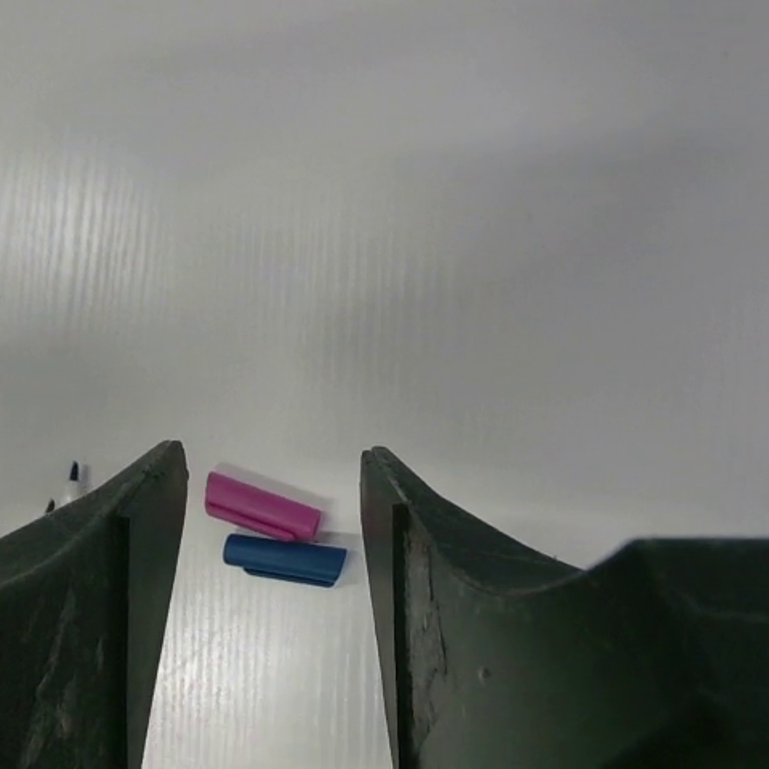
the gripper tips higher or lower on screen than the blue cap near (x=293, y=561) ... Higher.
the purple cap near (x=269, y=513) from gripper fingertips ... 0.071 m.
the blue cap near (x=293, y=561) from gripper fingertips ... 0.077 m.
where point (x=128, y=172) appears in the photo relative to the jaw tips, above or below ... Above.
